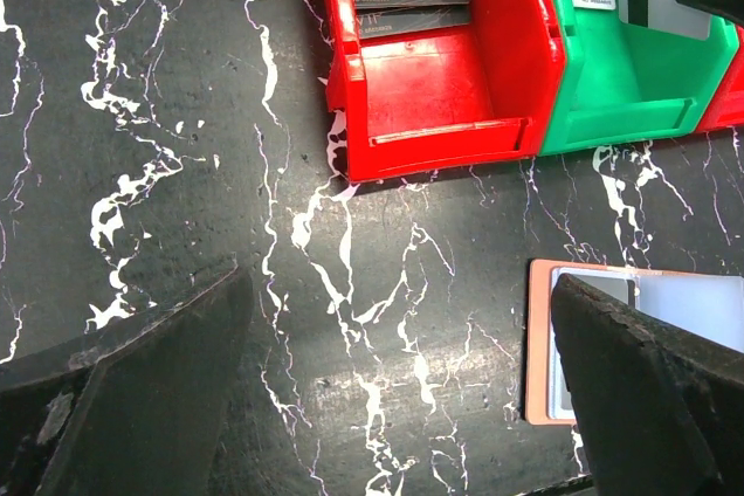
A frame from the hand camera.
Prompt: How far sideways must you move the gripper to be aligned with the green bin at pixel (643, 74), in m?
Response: 0.176 m right, roughly.

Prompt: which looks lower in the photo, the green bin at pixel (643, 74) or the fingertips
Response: The fingertips are lower in the photo.

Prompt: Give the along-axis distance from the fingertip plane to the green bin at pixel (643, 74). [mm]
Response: Still 235 mm.

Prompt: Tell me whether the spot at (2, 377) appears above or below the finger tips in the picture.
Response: In the picture, the spot at (2, 377) is below the finger tips.

